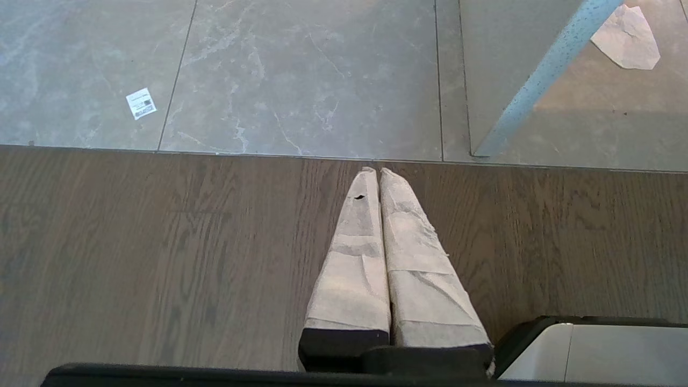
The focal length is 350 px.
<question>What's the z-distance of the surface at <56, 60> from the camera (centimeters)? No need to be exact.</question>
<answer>87 cm or so.</answer>
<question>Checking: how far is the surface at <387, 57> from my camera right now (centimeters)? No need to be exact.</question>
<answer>86 cm or so.</answer>
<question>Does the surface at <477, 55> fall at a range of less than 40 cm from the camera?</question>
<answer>No</answer>
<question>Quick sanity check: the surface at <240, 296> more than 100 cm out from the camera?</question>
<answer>No</answer>
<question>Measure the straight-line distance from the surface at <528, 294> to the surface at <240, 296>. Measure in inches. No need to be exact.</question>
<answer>Straight line: 22 in.</answer>
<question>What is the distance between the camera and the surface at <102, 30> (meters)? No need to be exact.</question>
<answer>I'd estimate 0.90 m.</answer>
